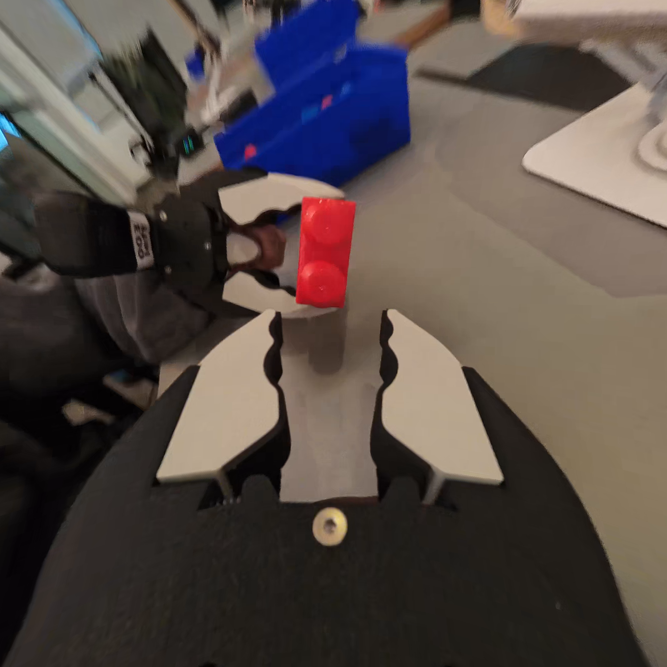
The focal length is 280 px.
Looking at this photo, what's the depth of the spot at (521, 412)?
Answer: Roughly 181 millimetres
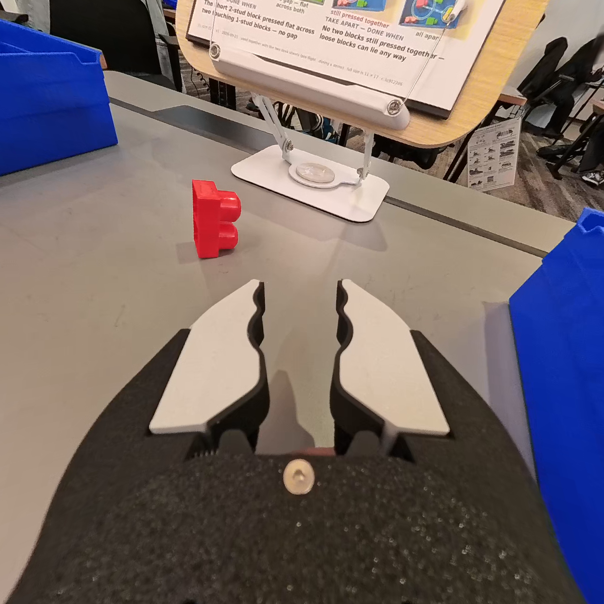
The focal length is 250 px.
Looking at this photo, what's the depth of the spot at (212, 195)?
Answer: Roughly 213 millimetres
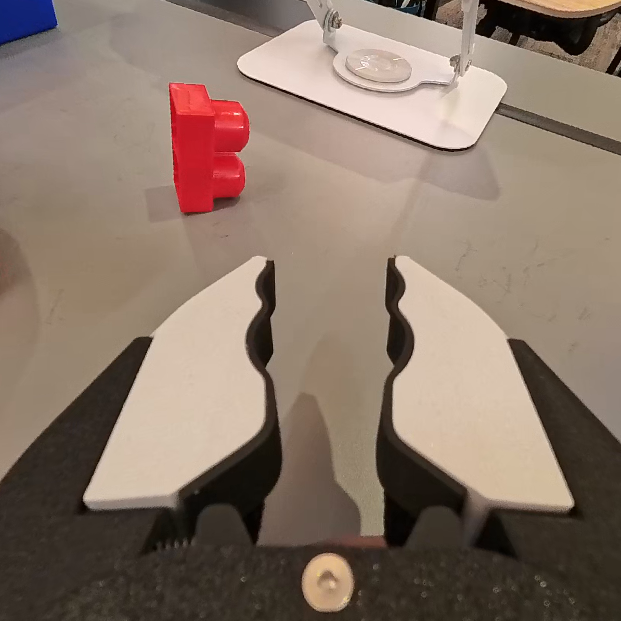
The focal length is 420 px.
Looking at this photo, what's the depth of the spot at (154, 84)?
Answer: Roughly 347 millimetres
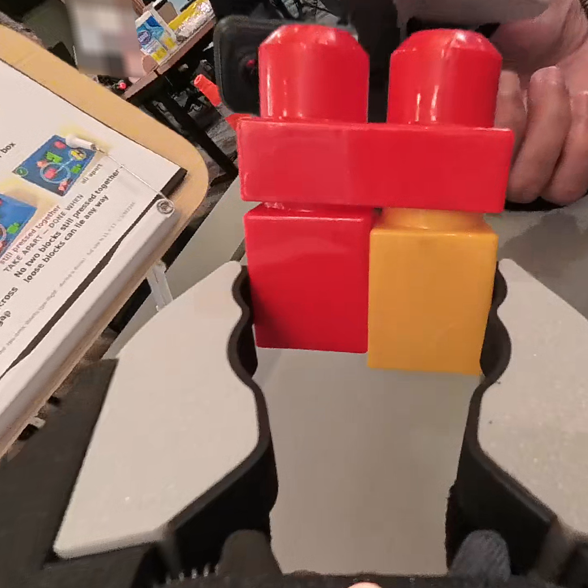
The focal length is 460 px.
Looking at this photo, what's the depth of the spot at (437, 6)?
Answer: Roughly 140 millimetres
